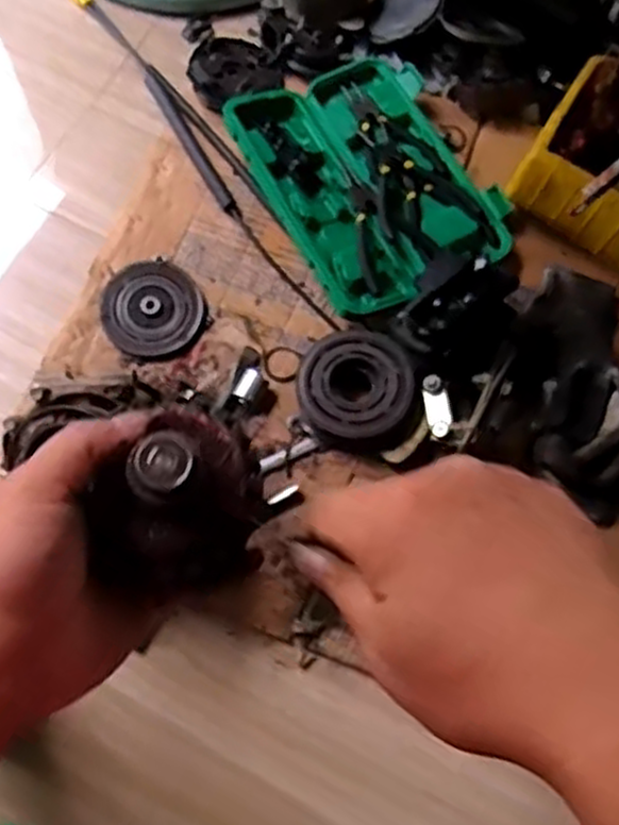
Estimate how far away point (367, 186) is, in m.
0.884
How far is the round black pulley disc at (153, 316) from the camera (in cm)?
86.2
